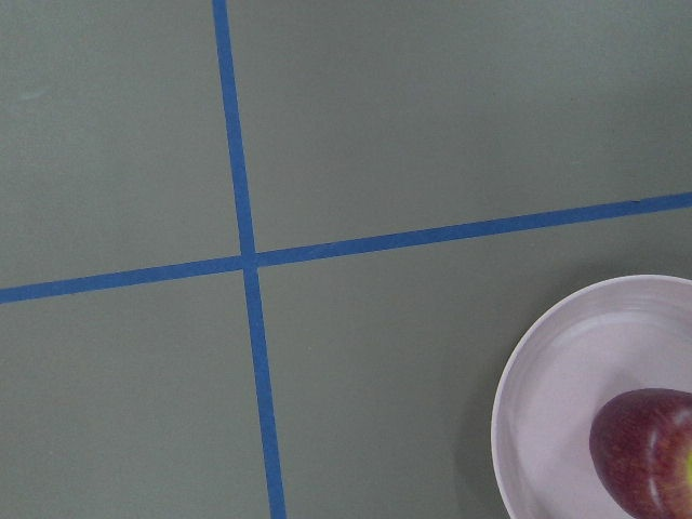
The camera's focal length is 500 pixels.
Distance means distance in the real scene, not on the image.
Query: Estimate the distance that separates pixel (471,358) and pixel (487,141).
Result: The distance is about 150 millimetres.
Query: Estimate the distance that separates pixel (596,120) and pixel (354,354).
Result: The distance is about 234 millimetres.
Query: Estimate the distance that separates pixel (536,482) and pixel (507,354).
Result: The distance is about 82 millimetres.
Query: quick q: pixel (378,83) under 160 millimetres from the cam? Yes or no?
Result: No.
Query: If I'm looking through this camera, how far away is pixel (536,482)?
Result: About 318 millimetres.
Query: In this picture, how far from the camera is pixel (471,358)?
Result: Around 335 millimetres.
Query: Pixel (507,354) — depth?
Result: Roughly 335 millimetres.
